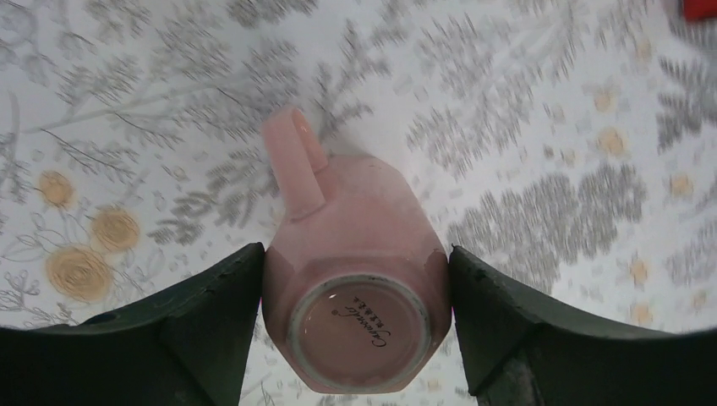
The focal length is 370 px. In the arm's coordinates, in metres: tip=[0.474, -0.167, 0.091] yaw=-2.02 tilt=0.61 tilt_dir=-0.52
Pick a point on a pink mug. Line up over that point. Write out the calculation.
Pink mug: pixel (357, 299)
Where the gripper would land: (354, 252)
Gap right in the picture ≈ -0.001 m
Gap up in the picture ≈ 0.000 m
Picture right, in the arm's axes = (cos(yaw), sin(yaw)) = (cos(-2.02), sin(-2.02)) = (-0.434, -0.901)
Picture up, in the arm's axes = (-sin(yaw), cos(yaw)) = (0.901, -0.434)
Move = gap right · picture right + gap up · picture up = -0.001 · (-0.434, -0.901) + 0.000 · (0.901, -0.434) = (0.000, 0.001) m
Target = tip + move = (0.474, -0.167) + (0.000, 0.001) = (0.474, -0.166) m
Length of the move = √(0.000² + 0.001²) = 0.001 m
Lined up before the move (within 0.02 m)? 0.001 < 0.02, so yes
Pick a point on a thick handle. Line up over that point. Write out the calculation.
Thick handle: pixel (297, 156)
Where the gripper would land: (354, 252)
Gap right in the picture ≈ -0.022 m
Gap up in the picture ≈ 0.038 m
Picture right, in the arm's axes = (cos(yaw), sin(yaw)) = (cos(-2.02), sin(-2.02)) = (-0.434, -0.901)
Picture up, in the arm's axes = (-sin(yaw), cos(yaw)) = (0.901, -0.434)
Move = gap right · picture right + gap up · picture up = -0.022 · (-0.434, -0.901) + 0.038 · (0.901, -0.434) = (0.044, 0.003) m
Target = tip + move = (0.474, -0.167) + (0.044, 0.003) = (0.518, -0.164) m
Length of the move = √(0.044² + 0.003²) = 0.044 m
Lined up before the move (within 0.02 m)? 0.044 ≥ 0.02, so no
